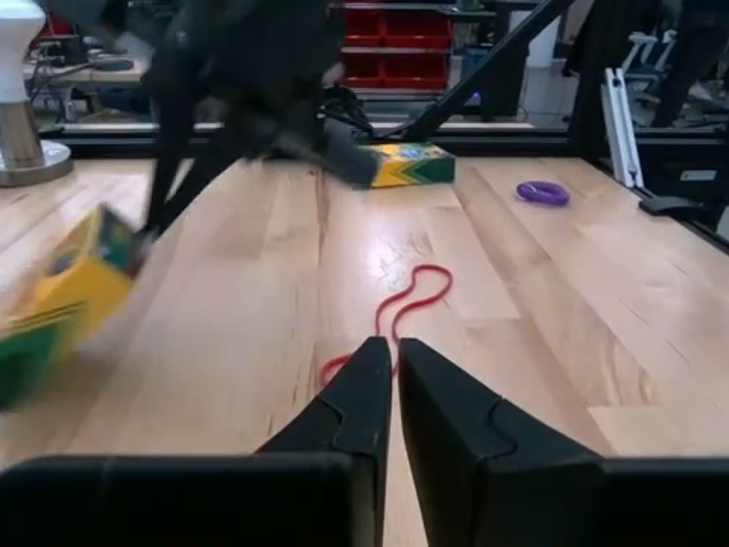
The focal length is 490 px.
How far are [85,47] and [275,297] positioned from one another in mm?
2022

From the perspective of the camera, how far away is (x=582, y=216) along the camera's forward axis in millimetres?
472

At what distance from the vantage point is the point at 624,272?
0.378 metres

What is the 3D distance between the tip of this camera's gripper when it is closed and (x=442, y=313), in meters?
0.218

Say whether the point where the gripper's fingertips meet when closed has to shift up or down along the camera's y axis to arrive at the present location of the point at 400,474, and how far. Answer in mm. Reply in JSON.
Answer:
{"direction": "down", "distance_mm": 68}

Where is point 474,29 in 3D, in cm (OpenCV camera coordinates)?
(78.7, -174.6, 354.4)

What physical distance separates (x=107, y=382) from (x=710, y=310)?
380 millimetres

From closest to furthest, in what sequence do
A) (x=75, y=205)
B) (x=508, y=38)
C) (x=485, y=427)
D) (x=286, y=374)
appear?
(x=485, y=427)
(x=286, y=374)
(x=75, y=205)
(x=508, y=38)

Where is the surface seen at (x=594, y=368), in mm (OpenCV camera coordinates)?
(130, 54, 279)

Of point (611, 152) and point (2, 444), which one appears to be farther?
point (611, 152)

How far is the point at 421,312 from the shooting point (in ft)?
1.063

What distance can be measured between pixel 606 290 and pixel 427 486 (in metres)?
0.316

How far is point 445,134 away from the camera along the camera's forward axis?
650 mm

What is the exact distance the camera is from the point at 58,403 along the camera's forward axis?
0.244 meters

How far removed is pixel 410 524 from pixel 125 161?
1.838 feet

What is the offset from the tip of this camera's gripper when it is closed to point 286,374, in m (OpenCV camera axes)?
(-0.050, 0.035, 0.159)

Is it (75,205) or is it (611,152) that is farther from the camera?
(611,152)

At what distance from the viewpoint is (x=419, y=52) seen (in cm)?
359.9

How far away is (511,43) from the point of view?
581mm

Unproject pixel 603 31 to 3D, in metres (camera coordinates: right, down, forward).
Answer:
(0.274, -0.278, 0.570)

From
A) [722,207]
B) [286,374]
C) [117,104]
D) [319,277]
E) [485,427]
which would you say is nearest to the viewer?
[485,427]

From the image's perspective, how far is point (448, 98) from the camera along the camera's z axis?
0.612 m

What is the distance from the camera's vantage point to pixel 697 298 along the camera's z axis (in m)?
0.348

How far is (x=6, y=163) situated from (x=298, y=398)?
475 mm

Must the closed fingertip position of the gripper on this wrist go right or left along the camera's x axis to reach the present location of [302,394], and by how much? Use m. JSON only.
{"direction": "left", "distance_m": 0.039}

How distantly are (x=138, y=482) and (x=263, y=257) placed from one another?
35.8 centimetres

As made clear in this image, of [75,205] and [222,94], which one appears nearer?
[222,94]
